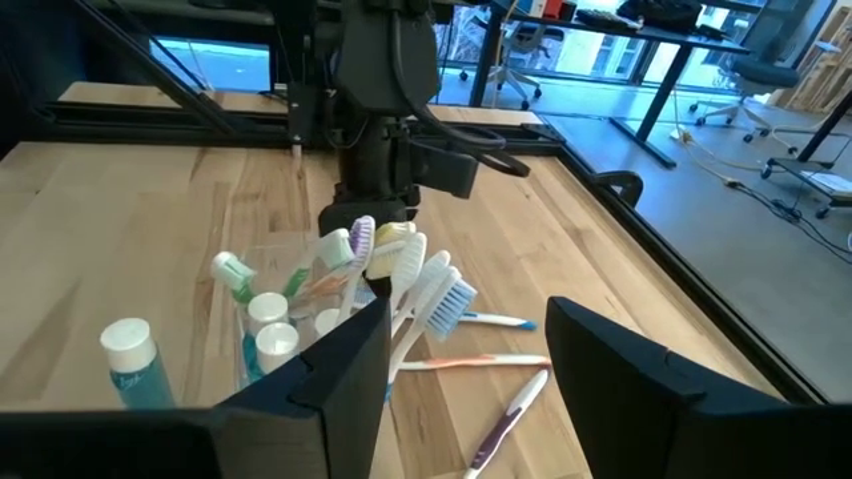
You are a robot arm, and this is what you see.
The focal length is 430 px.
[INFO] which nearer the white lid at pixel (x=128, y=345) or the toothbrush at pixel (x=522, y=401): The white lid
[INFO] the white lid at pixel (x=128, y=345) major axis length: 1.1 inches
